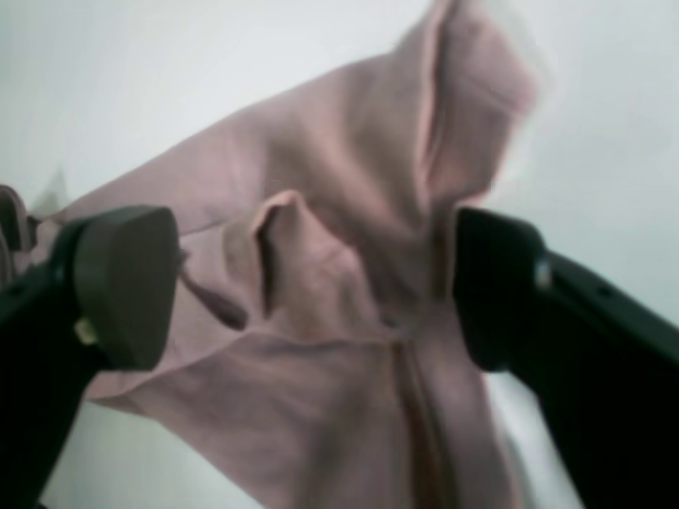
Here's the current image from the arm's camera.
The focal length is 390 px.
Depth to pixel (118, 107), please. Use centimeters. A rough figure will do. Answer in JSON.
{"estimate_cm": 25}

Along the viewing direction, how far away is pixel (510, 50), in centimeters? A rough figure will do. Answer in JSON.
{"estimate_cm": 12}

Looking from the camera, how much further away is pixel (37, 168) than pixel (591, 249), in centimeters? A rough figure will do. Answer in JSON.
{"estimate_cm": 23}

